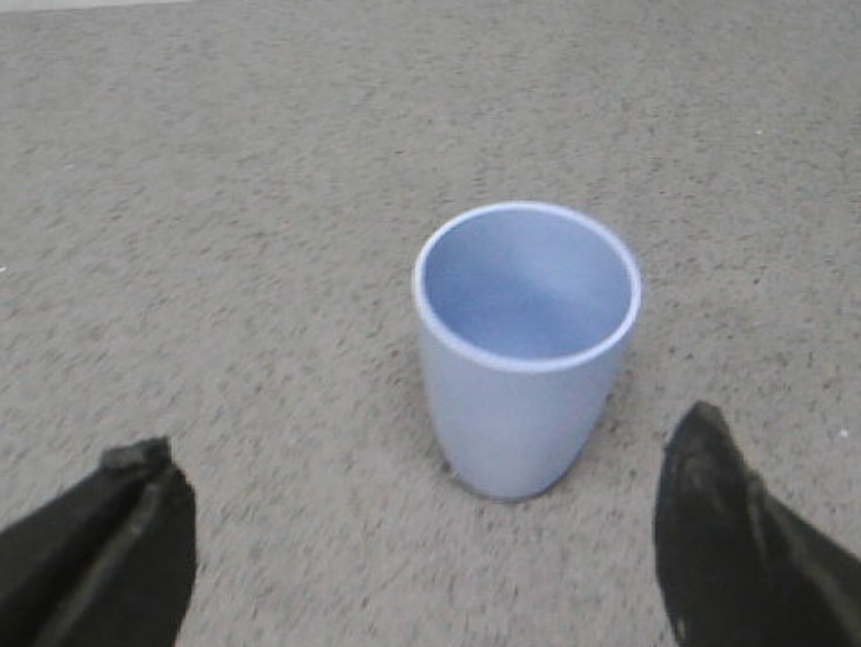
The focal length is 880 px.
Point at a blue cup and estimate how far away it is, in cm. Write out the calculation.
Position in the image: (527, 291)
Edges: (527, 203), (527, 496)
Size in the image = 496 - 203 = 293 px
Physical size ≈ 11.8 cm
Distance = focal length × physical size / size in the image = 880 × 11.8 / 293 = 35.4 cm
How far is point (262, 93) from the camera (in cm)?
56.3
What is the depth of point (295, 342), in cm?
42.5
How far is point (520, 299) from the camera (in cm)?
36.2
